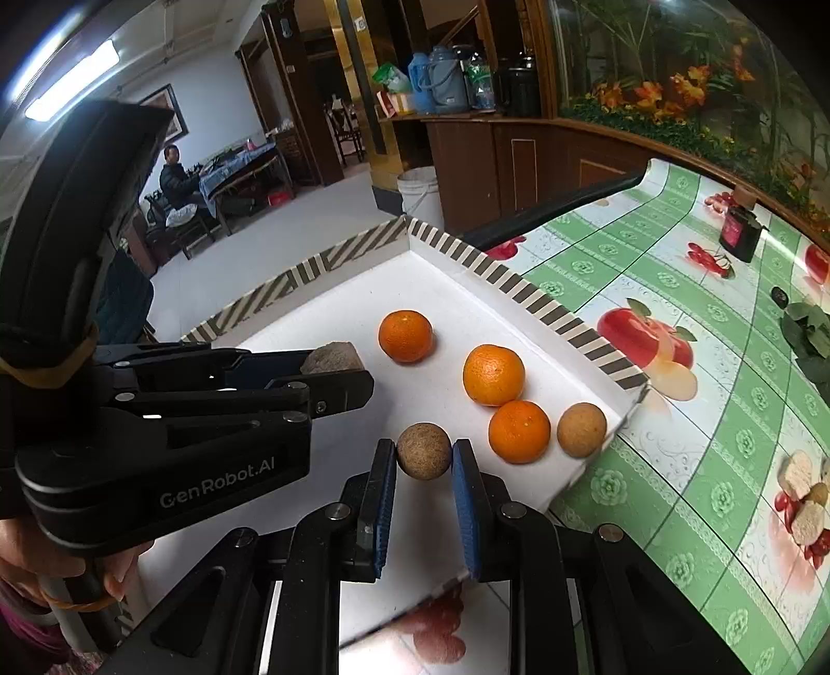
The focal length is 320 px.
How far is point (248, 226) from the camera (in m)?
2.851
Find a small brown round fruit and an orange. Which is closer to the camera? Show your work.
Small brown round fruit: pixel (425, 453), depth ≈ 11.4 cm
Orange: pixel (494, 371), depth ≈ 15.3 cm
Compare the depths: 11.4 < 15.3
Closer: small brown round fruit
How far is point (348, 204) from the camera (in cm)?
249.0
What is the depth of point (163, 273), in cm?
281.5
